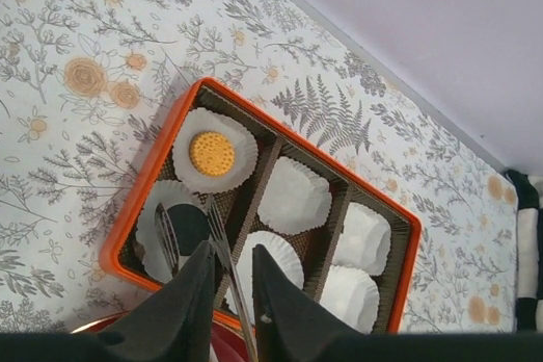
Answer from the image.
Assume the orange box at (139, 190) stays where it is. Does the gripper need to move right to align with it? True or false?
False.
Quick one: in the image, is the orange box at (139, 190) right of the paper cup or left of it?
Left.
